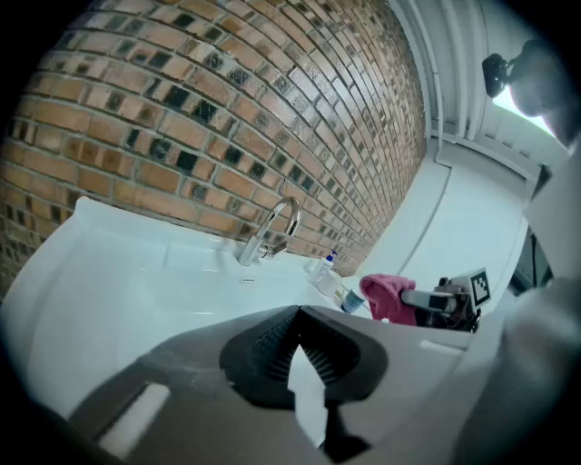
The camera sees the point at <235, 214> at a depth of 403 millimetres.
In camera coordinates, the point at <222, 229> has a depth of 402 millimetres.
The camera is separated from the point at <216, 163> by 298 millimetres.
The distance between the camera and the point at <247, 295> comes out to 405 millimetres.
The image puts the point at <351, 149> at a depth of 513 millimetres.
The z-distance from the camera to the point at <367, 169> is 638 millimetres.
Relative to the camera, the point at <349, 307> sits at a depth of 503 millimetres.
